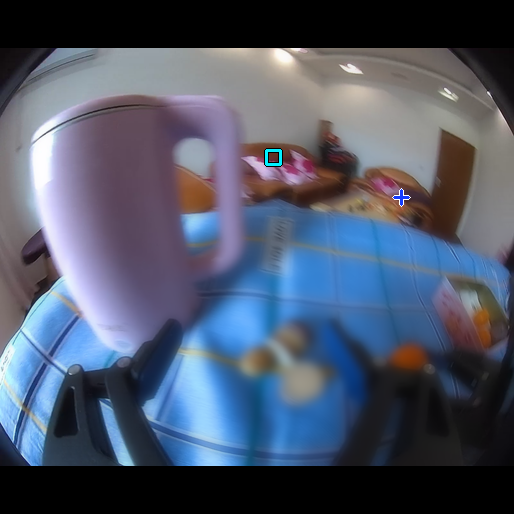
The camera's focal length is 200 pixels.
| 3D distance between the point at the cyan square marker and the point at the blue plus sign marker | 212.8 cm |
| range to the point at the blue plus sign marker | 229.7 cm |
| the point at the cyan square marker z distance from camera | 234.3 cm |
